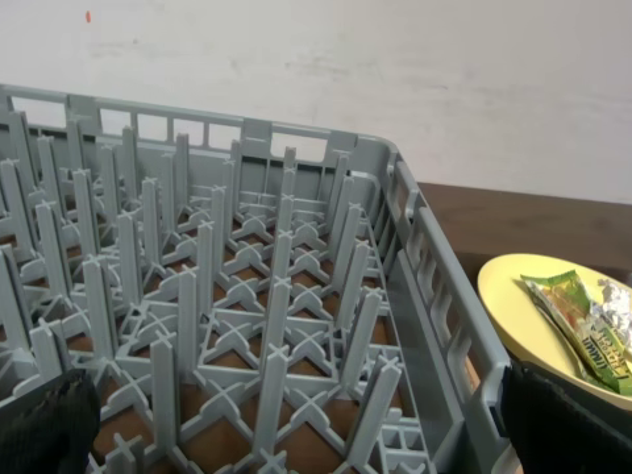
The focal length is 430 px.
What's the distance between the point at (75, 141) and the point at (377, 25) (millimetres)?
Around 379 mm, point to point.
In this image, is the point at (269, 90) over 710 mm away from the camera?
No
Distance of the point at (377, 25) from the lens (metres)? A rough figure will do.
Estimated at 0.53 m.
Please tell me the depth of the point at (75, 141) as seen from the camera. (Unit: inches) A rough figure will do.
Approximately 18 in.
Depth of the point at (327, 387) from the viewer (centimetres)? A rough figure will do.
Its depth is about 28 cm.
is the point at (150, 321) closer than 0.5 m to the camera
Yes
